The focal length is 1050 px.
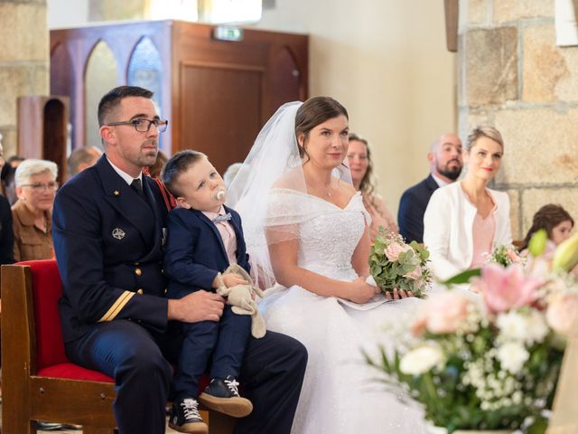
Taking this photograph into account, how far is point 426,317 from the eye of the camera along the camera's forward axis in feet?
6.86

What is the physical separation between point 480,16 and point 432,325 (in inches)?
161

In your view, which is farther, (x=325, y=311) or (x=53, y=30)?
(x=53, y=30)

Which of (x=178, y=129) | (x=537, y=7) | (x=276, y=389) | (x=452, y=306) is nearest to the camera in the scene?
(x=452, y=306)

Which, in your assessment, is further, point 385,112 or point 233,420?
point 385,112

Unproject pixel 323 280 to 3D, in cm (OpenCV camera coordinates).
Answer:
(14, 26, 430)

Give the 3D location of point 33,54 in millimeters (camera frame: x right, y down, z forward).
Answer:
(-1887, -1199, 7777)

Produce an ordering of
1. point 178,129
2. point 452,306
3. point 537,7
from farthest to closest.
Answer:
point 178,129
point 537,7
point 452,306

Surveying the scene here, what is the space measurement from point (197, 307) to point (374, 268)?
865 millimetres

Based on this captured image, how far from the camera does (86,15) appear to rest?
11.2 meters

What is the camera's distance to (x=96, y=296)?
3627 mm

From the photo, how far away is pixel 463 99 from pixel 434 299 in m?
4.00

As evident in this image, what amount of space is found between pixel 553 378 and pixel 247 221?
2.47 meters

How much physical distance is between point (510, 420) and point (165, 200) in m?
2.22

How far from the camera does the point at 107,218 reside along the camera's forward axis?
378cm

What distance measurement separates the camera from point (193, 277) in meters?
3.76

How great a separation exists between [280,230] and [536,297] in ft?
7.79

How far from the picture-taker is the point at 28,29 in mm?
7746

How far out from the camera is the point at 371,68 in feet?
33.2

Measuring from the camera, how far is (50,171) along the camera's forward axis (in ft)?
19.4

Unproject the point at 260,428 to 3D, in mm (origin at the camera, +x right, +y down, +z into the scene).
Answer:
(-103, 762, 3799)

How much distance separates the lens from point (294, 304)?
417cm

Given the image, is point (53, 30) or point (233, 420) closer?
point (233, 420)
